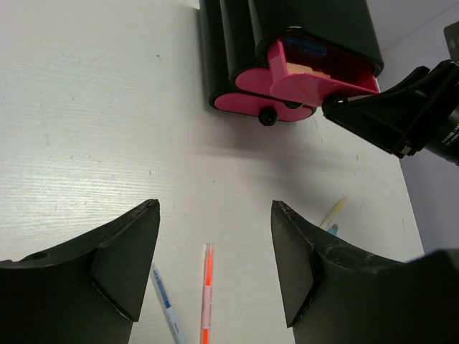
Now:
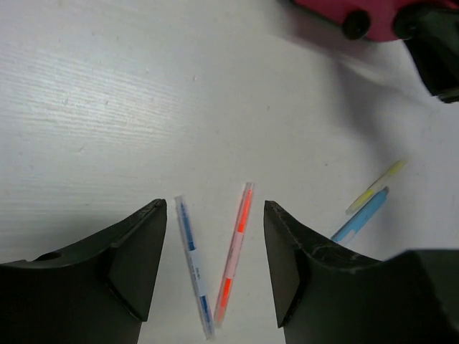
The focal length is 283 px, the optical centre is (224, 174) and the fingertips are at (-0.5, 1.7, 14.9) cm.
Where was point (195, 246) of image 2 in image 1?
[170, 303]
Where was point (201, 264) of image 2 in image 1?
[178, 319]
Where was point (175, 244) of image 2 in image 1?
[153, 304]
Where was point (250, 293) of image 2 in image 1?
[229, 340]
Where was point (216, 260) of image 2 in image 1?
[192, 314]
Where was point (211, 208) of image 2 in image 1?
[180, 269]
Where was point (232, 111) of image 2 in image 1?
[184, 190]
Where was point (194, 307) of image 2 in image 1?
out of view
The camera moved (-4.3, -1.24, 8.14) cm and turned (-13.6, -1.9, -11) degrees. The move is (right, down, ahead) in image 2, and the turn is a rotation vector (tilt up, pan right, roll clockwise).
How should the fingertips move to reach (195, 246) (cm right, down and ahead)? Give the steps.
Match in image 1: (170, 303)
Lens distortion: small
Corrected for the turn = (170, 303) rotated by (13.6, 1.9, 11) degrees = (167, 218)
Shift in x = 167 - 195 = -28 px
Pixels from centre = 167 - 224 = -57 px
Depth = (focal length * move right - pixels from centre * move ahead) / shift = (283 * (-4.3) - (-57) * 8.14) / (-28) = (-1216.9 - (-463.98)) / (-28) = -752.92 / (-28) = 26.9 cm
Right of the camera = (x - centre x) * depth / focal length = (195 - 224) * 26.9 / 283 = -2.8 cm
Down from the camera = (y - centre y) * depth / focal length = (246 - 174) * 26.9 / 283 = 6.8 cm
Offset = (right, down, depth) - fingertips = (-2.8, 6.8, 26.9) - (-0.5, 1.7, 14.9) = (-2.3, 5.1, 12.0) cm
Between the fingers? no
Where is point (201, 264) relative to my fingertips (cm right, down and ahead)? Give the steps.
Match in image 1: (178, 319)
Lens distortion: small
Corrected for the turn = (178, 319) rotated by (13.6, 1.9, 11) degrees = (173, 233)
Shift in y = 233 - 264 = -31 px
Pixels from centre = 233 - 174 = 59 px
Depth = (focal length * move down - pixels from centre * move ahead) / shift = (283 * (-1.24) - 59 * 8.14) / (-31) = (-350.92 - 480.26) / (-31) = -831.18 / (-31) = 26.8 cm
Right of the camera = (x - centre x) * depth / focal length = (201 - 224) * 26.8 / 283 = -2.2 cm
Down from the camera = (y - centre y) * depth / focal length = (264 - 174) * 26.8 / 283 = 8.5 cm
Offset = (right, down, depth) - fingertips = (-2.2, 8.5, 26.8) - (-0.5, 1.7, 14.9) = (-1.7, 6.8, 11.9) cm
Between the fingers? no
